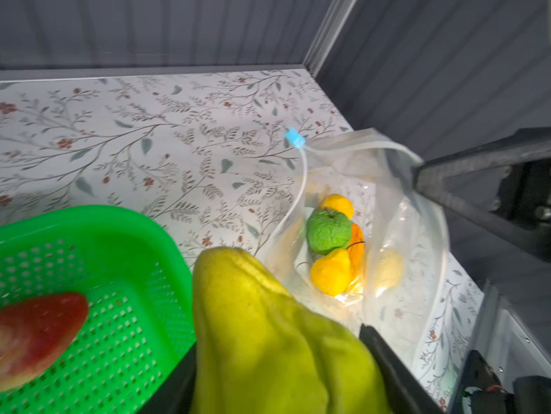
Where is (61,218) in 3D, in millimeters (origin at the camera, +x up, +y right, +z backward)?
(-8, -170, -195)

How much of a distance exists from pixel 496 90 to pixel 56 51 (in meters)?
0.764

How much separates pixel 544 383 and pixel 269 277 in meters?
0.446

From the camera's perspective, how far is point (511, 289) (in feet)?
1.688

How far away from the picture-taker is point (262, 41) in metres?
0.560

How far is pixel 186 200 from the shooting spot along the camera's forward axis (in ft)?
1.134

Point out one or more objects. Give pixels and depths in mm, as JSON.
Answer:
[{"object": "yellow ridged fruit", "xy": [272, 340], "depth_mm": 67}, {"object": "green ball", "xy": [328, 231], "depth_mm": 332}]

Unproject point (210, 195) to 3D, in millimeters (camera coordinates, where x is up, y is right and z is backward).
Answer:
(17, -99, -365)

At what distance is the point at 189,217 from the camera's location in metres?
0.336

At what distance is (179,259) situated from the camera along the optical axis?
0.697ft

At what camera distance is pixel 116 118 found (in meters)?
0.363

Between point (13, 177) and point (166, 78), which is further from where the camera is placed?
point (166, 78)

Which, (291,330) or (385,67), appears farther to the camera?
(385,67)

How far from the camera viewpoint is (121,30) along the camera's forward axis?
392 millimetres

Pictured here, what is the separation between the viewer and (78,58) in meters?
0.389

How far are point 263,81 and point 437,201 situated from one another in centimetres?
51.3

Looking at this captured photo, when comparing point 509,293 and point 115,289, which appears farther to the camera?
point 509,293

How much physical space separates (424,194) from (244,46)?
0.552 metres
